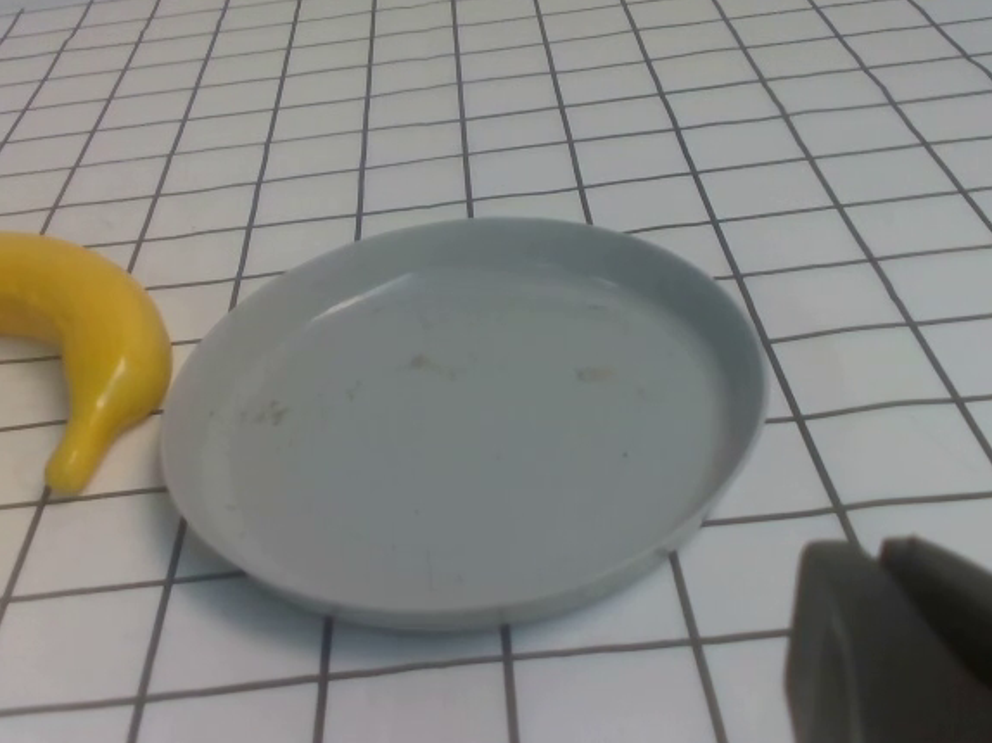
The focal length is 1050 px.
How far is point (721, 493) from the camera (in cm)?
28.6
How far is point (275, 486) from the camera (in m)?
0.33
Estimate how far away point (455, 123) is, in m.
0.51
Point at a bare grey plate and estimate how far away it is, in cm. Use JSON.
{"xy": [465, 425], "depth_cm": 34.0}
